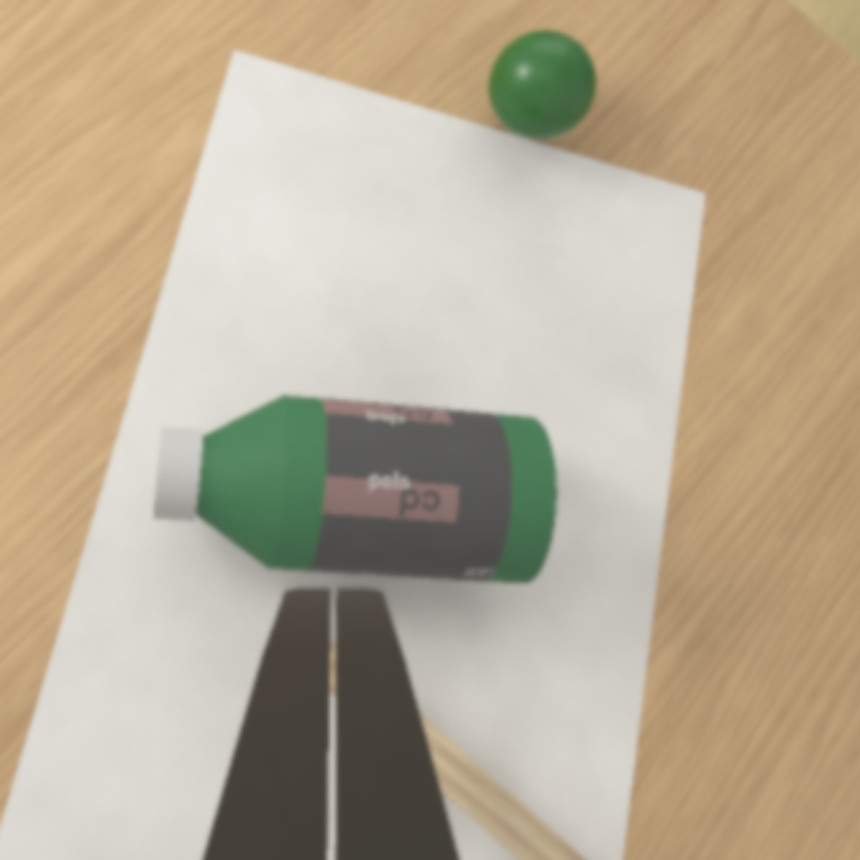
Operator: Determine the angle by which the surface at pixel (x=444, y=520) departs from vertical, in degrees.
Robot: 65 degrees.
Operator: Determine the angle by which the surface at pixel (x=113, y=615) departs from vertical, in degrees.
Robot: 90 degrees.
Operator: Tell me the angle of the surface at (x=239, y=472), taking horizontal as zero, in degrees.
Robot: 32 degrees.
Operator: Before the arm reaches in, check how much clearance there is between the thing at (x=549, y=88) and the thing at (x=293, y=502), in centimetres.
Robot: 11.6 centimetres.
